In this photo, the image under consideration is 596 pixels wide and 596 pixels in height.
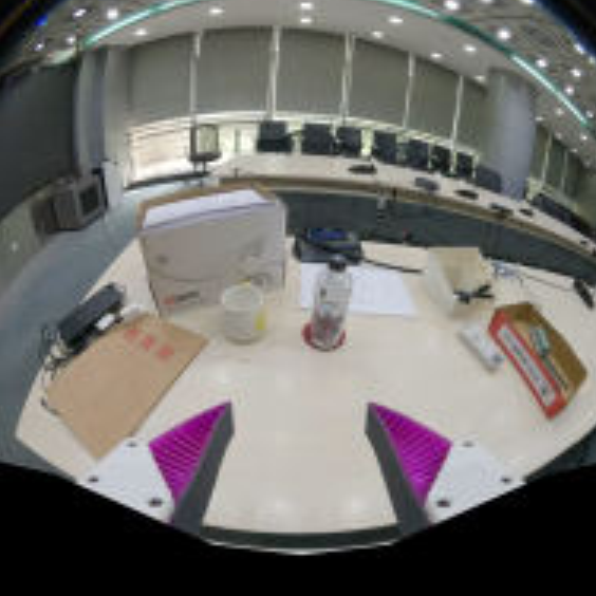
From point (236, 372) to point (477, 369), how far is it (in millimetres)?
522

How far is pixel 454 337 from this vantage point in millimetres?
595

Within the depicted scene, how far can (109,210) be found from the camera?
3.121m

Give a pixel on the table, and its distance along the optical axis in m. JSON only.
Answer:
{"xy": [296, 410], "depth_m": 0.440}

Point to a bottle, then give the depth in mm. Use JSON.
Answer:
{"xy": [328, 293], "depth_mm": 463}

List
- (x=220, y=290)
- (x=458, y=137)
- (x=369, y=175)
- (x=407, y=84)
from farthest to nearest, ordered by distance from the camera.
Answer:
1. (x=458, y=137)
2. (x=407, y=84)
3. (x=369, y=175)
4. (x=220, y=290)

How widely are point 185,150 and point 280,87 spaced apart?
2.009m

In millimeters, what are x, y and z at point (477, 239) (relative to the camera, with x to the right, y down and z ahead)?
(2001, -668, 2581)

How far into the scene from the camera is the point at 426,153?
4.379 m

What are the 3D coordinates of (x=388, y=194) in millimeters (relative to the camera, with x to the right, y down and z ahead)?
(640, -737, 1807)

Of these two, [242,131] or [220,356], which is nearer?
[220,356]

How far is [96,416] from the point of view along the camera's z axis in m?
0.364

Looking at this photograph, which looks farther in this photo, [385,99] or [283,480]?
[385,99]

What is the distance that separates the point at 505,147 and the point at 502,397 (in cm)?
458.2

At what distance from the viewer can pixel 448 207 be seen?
180.1 cm

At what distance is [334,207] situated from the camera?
8.057 ft

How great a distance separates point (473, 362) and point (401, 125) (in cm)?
560.2

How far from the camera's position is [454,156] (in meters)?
4.945

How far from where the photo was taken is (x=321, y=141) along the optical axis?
4.179 metres
